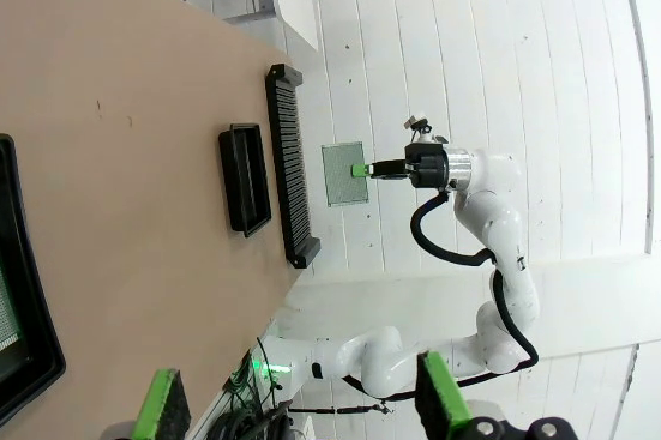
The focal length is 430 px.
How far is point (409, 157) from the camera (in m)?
0.791
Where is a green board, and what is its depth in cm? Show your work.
Location: (343, 174)
Opposite edges: (341, 144), (348, 204)
Apparent size = √((348 − 341)² + (204 − 144)²) = 60 px
Physical size ≈ 11.3 cm
Distance from the camera = focal length × physical size / apparent size = 430 × 11.3 / 60 = 81.0 cm
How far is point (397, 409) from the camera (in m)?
2.301
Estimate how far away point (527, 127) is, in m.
1.838
